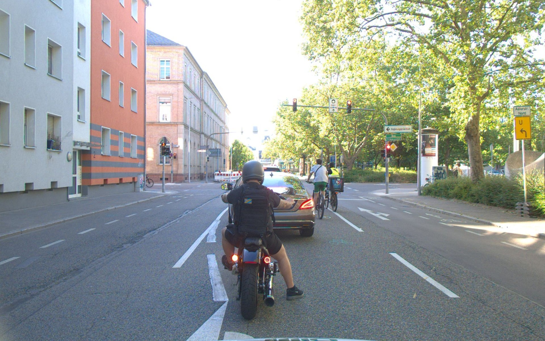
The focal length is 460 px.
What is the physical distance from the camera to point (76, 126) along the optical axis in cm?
2018

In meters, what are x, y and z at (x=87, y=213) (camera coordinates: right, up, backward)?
(-6.43, -1.49, -15.59)

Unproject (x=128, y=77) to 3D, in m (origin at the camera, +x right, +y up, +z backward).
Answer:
(-8.92, 5.17, -27.58)

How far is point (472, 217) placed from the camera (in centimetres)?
1560

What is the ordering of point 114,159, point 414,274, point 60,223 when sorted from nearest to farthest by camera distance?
point 414,274 → point 60,223 → point 114,159

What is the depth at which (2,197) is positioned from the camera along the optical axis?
48.5ft

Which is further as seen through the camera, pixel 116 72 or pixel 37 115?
pixel 116 72

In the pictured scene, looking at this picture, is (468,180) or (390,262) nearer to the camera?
(390,262)

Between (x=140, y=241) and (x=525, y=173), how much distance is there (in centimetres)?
1452

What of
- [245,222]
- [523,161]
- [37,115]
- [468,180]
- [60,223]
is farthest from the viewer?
[468,180]

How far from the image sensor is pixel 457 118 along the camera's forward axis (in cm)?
2208

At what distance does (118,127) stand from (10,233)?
15.4 metres

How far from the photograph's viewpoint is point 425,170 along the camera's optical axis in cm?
3222

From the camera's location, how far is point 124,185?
27.6m

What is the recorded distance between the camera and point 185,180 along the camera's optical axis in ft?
160

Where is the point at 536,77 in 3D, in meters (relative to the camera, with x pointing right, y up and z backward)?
(11.49, 3.82, -20.32)

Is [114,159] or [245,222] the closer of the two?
[245,222]

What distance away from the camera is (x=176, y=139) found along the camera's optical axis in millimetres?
48155

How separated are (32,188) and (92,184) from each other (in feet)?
18.0

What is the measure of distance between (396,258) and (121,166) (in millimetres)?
21342

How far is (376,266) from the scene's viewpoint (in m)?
7.23

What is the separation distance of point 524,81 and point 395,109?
97.0 ft

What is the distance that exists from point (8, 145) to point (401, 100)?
1703 inches
